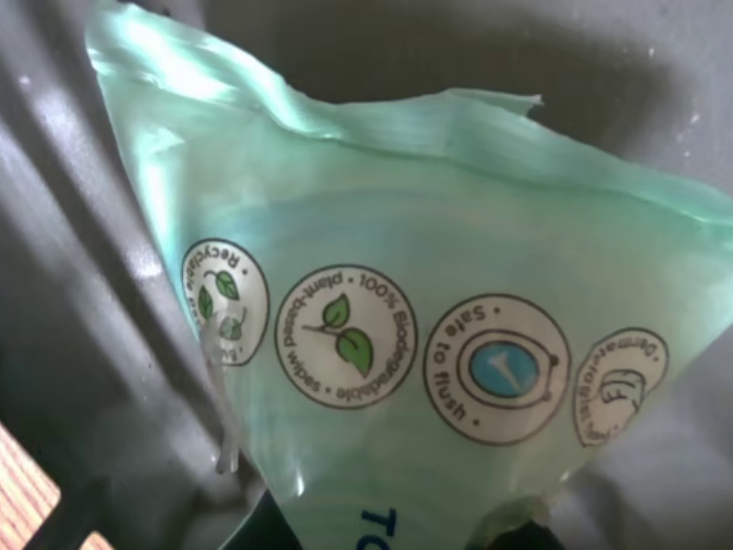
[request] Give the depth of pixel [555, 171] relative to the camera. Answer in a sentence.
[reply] As far as I can tell, pixel [555, 171] is 76 mm from the camera.
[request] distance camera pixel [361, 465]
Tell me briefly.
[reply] Pixel [361, 465] sits 67 mm from the camera.
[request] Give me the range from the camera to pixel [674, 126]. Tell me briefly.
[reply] Measured from the camera, pixel [674, 126] is 80 mm away.
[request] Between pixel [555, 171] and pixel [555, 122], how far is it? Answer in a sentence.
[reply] In the real scene, pixel [555, 122] and pixel [555, 171] are separated by 11 mm, point to point.
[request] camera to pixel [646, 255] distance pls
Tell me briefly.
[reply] The range from the camera to pixel [646, 255] is 74 mm.
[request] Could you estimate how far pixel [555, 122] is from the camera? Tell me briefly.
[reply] From the lens, pixel [555, 122] is about 82 mm away.
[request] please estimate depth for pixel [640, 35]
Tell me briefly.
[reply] The picture puts pixel [640, 35] at a depth of 75 mm.
